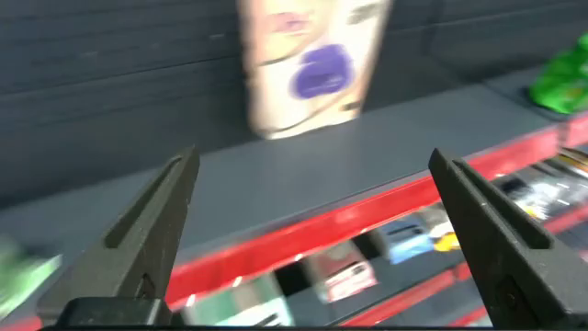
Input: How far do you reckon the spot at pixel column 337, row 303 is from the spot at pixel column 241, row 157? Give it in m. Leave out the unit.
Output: 0.441
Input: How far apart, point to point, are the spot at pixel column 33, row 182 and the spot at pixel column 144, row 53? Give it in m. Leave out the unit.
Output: 0.235
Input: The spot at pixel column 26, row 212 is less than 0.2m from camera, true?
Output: nope
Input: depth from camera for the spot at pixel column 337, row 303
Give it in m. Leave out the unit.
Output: 0.668
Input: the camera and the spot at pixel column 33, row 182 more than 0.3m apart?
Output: yep
